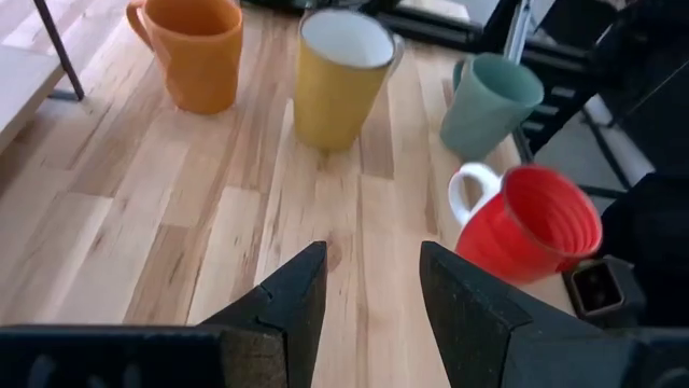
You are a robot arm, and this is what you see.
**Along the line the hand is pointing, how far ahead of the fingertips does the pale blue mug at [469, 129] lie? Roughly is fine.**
13 inches

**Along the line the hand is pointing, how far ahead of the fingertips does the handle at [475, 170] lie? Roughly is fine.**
8 inches

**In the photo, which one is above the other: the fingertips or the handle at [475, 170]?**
The handle at [475, 170]

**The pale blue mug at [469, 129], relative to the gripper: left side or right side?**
Right

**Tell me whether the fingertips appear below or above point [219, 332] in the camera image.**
Above

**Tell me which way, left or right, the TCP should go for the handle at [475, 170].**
Right

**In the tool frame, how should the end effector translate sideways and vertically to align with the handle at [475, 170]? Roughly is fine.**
4 inches right; 1 inch down

